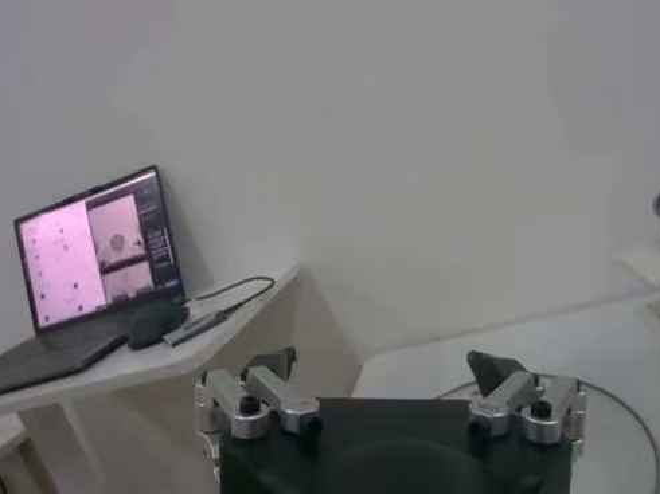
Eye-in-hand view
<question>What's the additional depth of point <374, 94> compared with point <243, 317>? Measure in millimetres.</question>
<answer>117</answer>
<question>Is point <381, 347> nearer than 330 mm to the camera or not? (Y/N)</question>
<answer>N</answer>
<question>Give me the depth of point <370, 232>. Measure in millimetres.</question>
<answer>774</answer>
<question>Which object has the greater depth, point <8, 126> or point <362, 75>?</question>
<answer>point <8, 126></answer>
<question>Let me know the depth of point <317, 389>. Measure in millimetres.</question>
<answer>867</answer>
